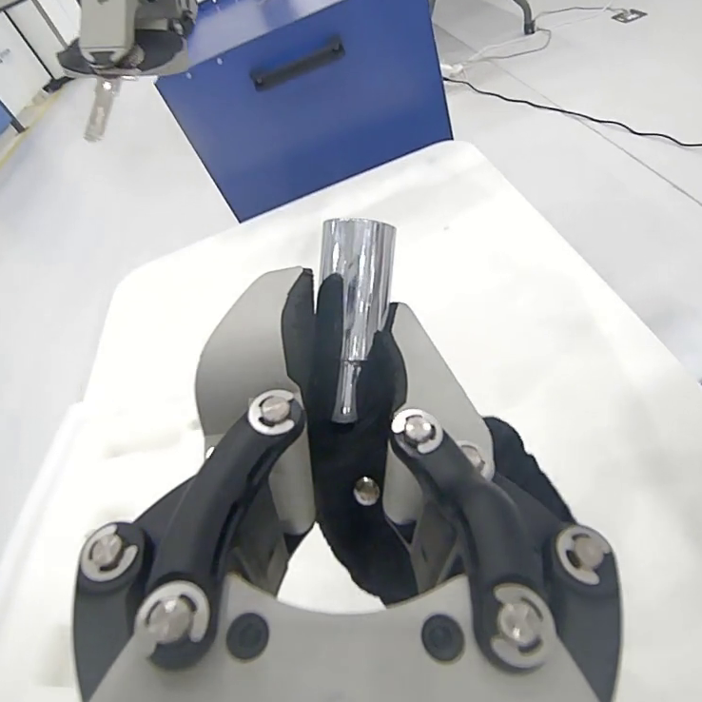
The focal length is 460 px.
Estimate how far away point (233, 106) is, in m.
0.682
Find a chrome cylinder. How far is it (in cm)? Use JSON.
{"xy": [359, 274], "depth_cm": 11.0}
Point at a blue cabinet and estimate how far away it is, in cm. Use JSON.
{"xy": [310, 82], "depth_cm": 67.4}
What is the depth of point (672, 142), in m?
1.445
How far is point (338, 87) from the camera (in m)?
0.686
